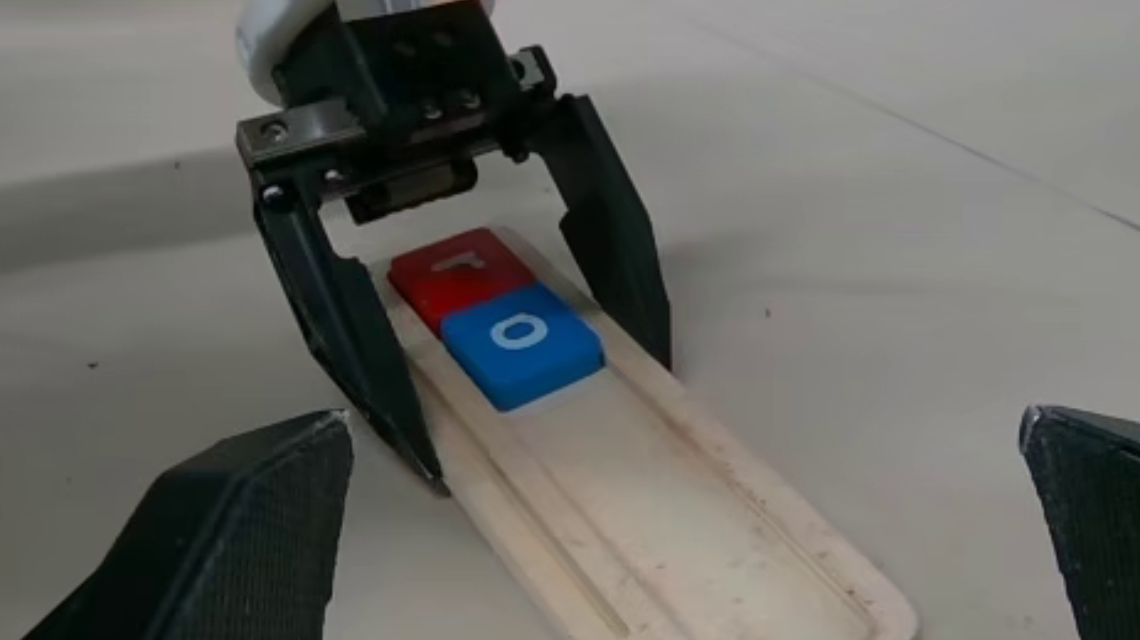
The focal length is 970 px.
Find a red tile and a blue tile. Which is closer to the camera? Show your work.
Red tile: pixel (456, 272), depth ≈ 27.7 cm
Blue tile: pixel (523, 345), depth ≈ 25.0 cm
Compare the depths: 25.0 < 27.7
Closer: blue tile
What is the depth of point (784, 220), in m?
0.32
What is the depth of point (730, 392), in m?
0.25
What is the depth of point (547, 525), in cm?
21.4
